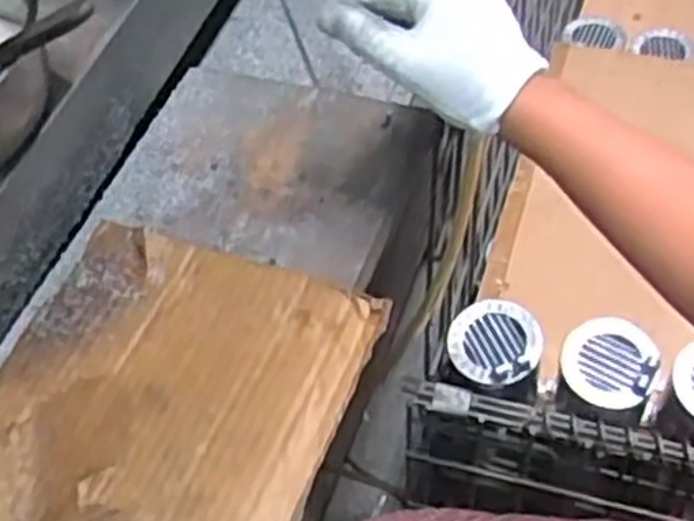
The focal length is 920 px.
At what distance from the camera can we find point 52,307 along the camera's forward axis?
0.588m

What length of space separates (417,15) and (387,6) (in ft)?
0.073

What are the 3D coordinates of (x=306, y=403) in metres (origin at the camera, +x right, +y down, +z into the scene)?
(-0.023, 0.080, 0.522)

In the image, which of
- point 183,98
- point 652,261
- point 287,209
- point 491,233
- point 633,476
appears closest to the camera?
point 652,261

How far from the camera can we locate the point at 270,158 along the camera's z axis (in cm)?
64.2

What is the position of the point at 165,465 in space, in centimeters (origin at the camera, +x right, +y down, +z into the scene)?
(-10.1, 11.4, 51.5)

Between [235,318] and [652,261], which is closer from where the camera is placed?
[652,261]

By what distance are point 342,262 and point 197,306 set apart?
0.095 m

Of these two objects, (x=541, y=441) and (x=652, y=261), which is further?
(x=541, y=441)

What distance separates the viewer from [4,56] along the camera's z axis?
1.752ft

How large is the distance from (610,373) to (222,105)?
414mm

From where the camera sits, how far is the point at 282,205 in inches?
24.32

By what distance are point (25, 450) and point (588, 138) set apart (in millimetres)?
362

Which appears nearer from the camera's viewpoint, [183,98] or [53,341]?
[53,341]

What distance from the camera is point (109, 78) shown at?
26.68 inches

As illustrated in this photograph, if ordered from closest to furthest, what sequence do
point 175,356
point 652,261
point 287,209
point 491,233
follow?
point 652,261 → point 175,356 → point 287,209 → point 491,233

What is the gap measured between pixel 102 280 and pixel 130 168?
10.2cm

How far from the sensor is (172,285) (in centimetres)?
58.6

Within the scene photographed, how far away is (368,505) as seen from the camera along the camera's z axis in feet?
4.277

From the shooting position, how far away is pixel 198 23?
833 millimetres

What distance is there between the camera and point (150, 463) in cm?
51.9

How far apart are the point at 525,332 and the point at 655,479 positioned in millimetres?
190

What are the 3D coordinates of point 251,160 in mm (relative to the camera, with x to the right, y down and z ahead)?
(-67, -70, 647)
